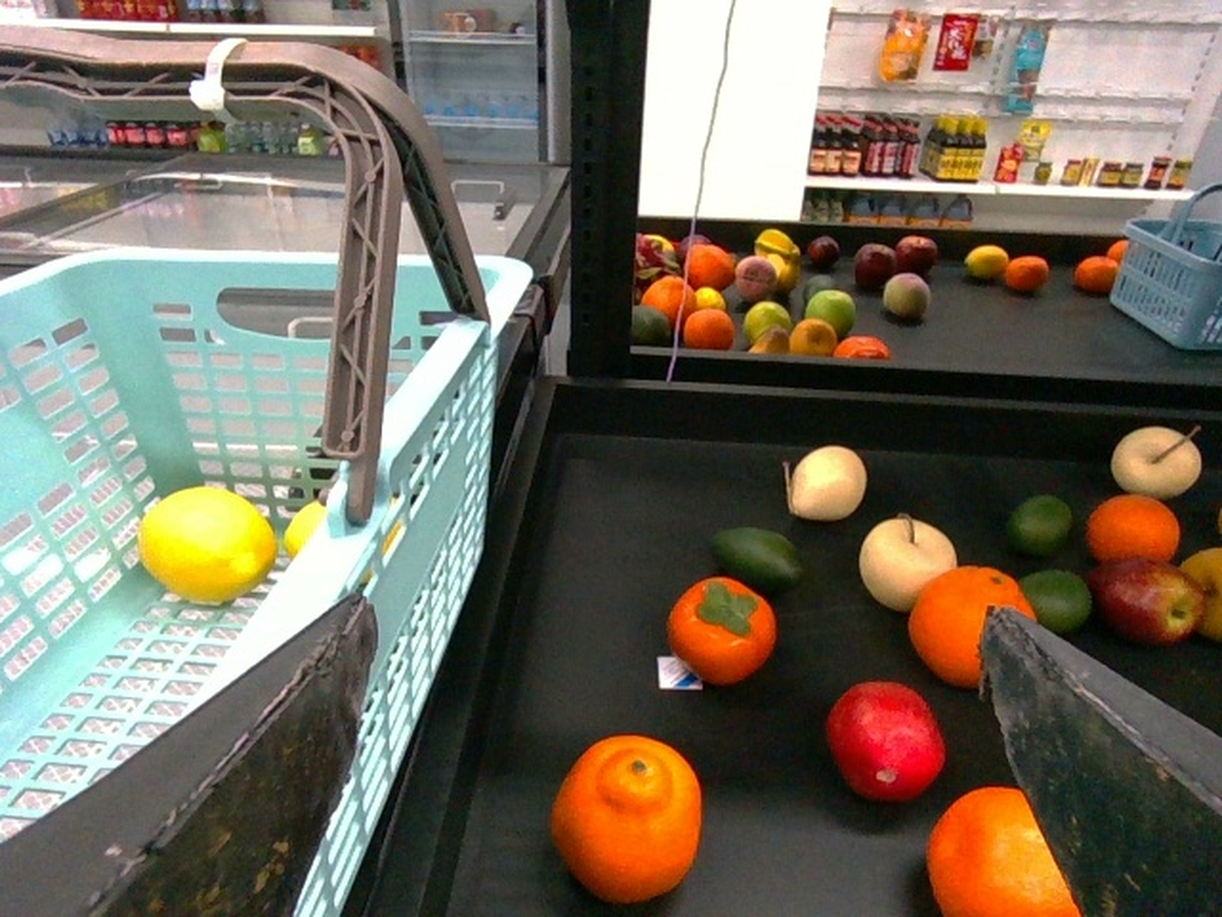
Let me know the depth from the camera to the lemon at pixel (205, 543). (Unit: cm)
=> Approx. 43.5 cm
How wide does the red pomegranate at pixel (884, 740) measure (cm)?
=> Approx. 7.5 cm
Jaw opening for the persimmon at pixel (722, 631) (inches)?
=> Approx. 3.3 in
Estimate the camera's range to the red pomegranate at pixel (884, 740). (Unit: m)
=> Approx. 0.507 m
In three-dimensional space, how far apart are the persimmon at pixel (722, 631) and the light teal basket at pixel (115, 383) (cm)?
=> Approx. 45.4 cm
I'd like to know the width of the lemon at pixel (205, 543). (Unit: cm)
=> Approx. 7.3 cm
